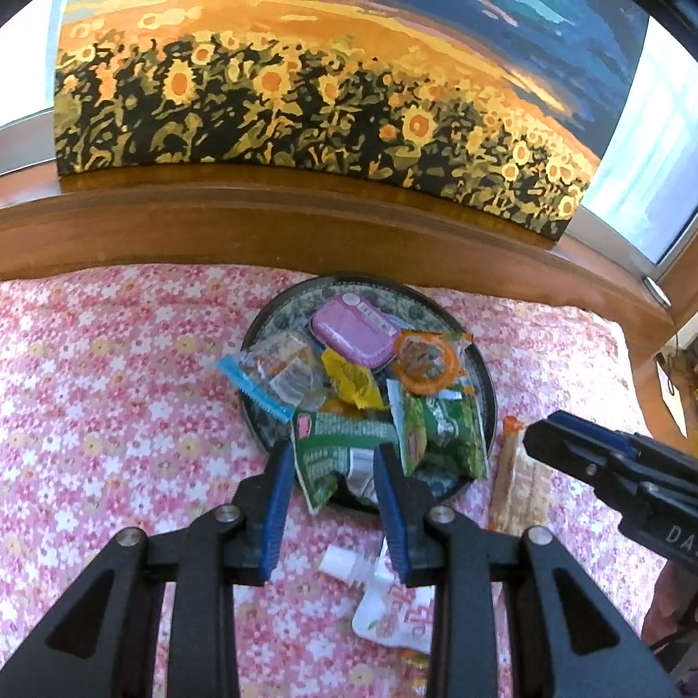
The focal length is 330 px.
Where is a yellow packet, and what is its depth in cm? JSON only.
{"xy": [355, 384], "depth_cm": 17.6}
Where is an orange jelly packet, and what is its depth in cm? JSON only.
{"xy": [429, 360], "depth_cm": 19.0}
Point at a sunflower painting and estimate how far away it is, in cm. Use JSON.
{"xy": [372, 93], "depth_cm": 16.9}
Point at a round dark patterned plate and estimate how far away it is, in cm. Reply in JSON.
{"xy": [292, 308], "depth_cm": 22.5}
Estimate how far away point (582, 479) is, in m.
0.104
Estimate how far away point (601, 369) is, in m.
0.313
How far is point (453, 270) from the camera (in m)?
0.257
